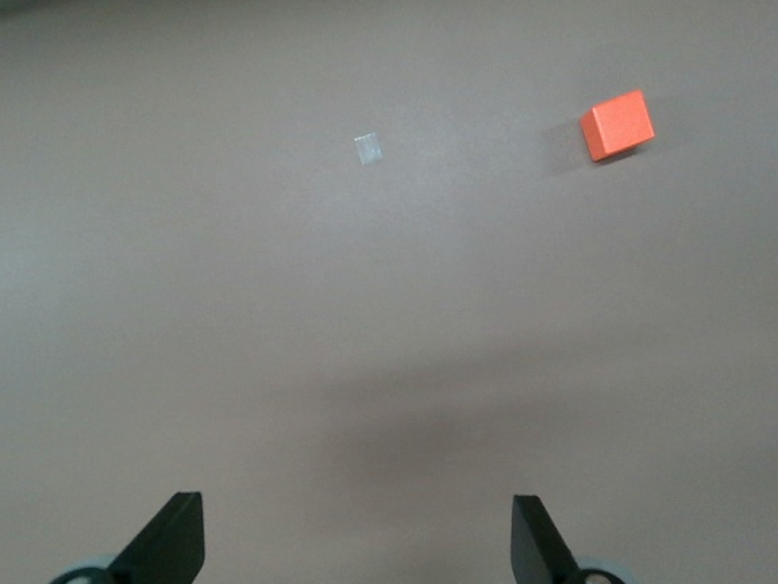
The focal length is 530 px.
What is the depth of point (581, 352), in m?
0.585
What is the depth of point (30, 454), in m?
0.658
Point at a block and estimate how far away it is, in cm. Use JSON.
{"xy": [619, 125], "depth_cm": 51.4}
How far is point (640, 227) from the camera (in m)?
0.563
